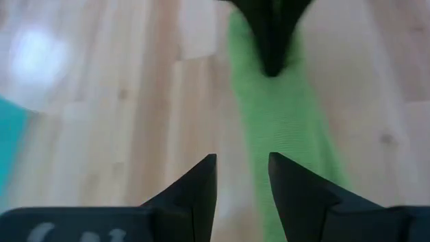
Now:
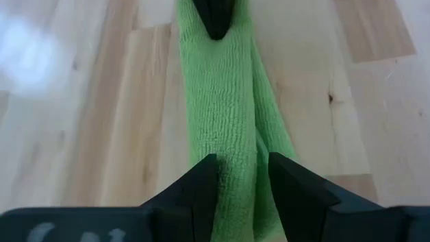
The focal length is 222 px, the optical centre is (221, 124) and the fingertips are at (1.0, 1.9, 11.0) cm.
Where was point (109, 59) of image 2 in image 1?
[156, 89]
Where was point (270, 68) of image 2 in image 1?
[321, 107]
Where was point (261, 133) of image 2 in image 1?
[325, 171]
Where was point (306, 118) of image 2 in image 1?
[362, 159]
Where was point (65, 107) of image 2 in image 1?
[116, 138]
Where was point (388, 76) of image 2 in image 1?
out of view
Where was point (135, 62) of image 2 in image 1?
[183, 93]
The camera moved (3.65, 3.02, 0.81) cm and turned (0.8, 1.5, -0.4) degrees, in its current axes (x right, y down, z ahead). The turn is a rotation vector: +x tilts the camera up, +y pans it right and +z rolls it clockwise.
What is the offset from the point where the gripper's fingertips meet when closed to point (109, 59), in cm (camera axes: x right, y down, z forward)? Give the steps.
Match in image 1: (156, 89)
Lens distortion: small
With the camera's turn undone = (156, 89) rotated by (-0.8, -1.5, 0.4) degrees = (150, 91)
Shift in x = 150 - 109 = 41 px
Pixels from centre = 150 - 221 = -71 px
Depth = (focal length * move right - pixels from centre * move ahead) / shift = (222 * 3.65 - (-71) * 0.81) / 41 = (810.3 - (-57.51)) / 41 = 867.81 / 41 = 21.2 cm
Right of the camera = (x - centre x) * depth / focal length = (109 - 221) * 21.2 / 222 = -10.7 cm
Down from the camera = (y - centre y) * depth / focal length = (59 - 124) * 21.2 / 222 = -6.2 cm
From the fingertips = (right, down, depth) - fingertips = (-10.7, -6.2, 21.2) - (1.0, 1.9, 11.0) = (-11.7, -8.1, 10.2) cm
Between the fingers? no
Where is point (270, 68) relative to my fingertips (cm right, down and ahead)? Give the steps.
Match in image 1: (321, 107)
Lens distortion: small
With the camera's turn undone = (321, 107) rotated by (-0.8, -1.5, 0.4) degrees = (314, 111)
Shift in x = 314 - 270 = 44 px
Pixels from centre = 314 - 221 = 93 px
Depth = (focal length * move right - pixels from centre * move ahead) / shift = (222 * 3.65 - 93 * 0.81) / 44 = (810.3 - 75.33) / 44 = 734.97 / 44 = 16.7 cm
Right of the camera = (x - centre x) * depth / focal length = (270 - 221) * 16.7 / 222 = 3.7 cm
Down from the camera = (y - centre y) * depth / focal length = (68 - 124) * 16.7 / 222 = -4.2 cm
From the fingertips = (right, down, depth) - fingertips = (3.7, -4.2, 16.7) - (1.0, 1.9, 11.0) = (2.7, -6.1, 5.7) cm
Between the fingers? no
